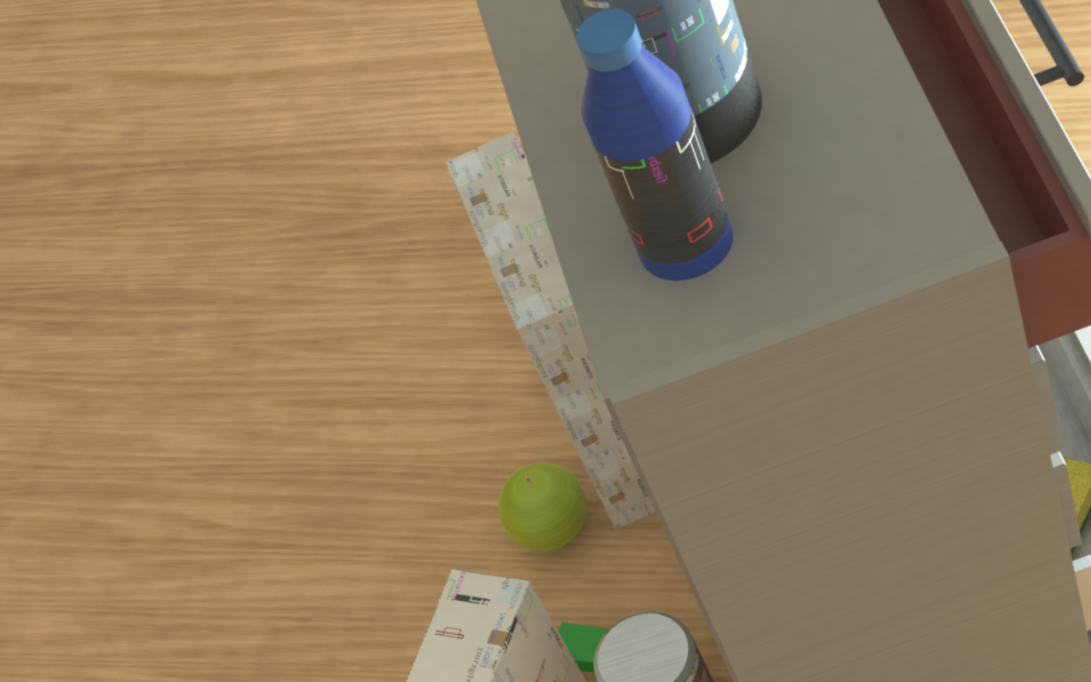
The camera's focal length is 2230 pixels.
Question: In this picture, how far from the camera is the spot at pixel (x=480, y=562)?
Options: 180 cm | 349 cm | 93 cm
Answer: 180 cm

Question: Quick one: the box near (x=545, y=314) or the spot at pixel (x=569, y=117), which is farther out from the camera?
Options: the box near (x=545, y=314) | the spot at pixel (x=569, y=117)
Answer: the box near (x=545, y=314)

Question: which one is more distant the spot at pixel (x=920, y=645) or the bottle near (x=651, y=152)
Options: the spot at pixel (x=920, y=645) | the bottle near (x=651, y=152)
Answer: the spot at pixel (x=920, y=645)

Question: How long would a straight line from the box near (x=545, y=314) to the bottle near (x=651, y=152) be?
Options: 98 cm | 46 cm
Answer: 46 cm

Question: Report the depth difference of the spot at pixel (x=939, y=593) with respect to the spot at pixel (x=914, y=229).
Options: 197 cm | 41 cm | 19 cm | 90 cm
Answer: 19 cm

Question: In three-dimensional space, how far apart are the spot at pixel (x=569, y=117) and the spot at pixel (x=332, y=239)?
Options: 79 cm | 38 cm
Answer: 79 cm

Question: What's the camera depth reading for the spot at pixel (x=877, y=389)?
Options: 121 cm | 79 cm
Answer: 121 cm

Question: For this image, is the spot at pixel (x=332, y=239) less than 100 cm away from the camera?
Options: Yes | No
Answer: No

